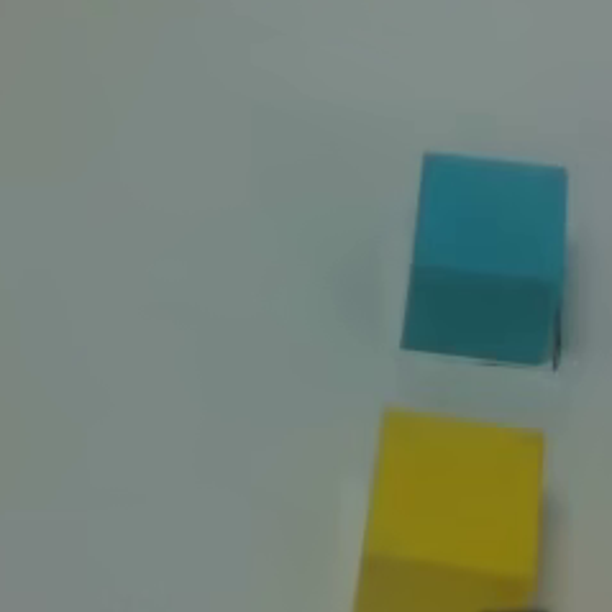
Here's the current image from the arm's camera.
Operator: In the real world, how wide is the sky-blue cube at <485, 254>? Roughly is fine. Spell it out.
Robot: Four centimetres
Operator: In the real world, how long is the sky-blue cube at <485, 254>? Roughly is fine. Spell it out.
Robot: Six centimetres
Operator: Tell me the distance between the yellow cube at <451, 523> and the sky-blue cube at <485, 254>. Roughly is fine. Spell it out.
Robot: Eight centimetres
